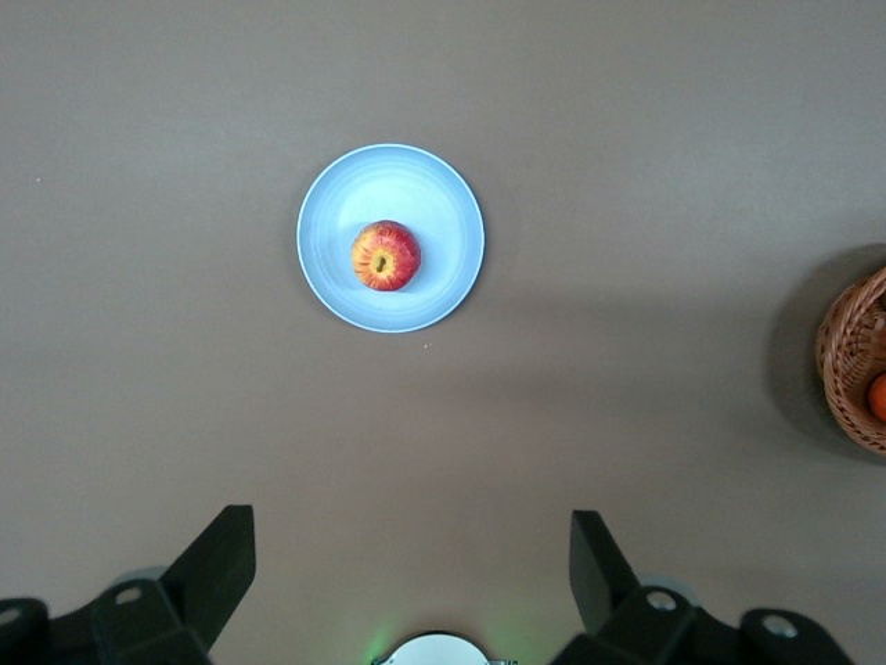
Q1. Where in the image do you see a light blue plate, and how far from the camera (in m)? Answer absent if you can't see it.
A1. (445, 208), 0.583 meters

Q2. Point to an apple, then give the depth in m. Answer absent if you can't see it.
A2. (388, 255), 0.538 meters

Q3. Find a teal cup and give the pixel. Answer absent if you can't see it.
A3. absent

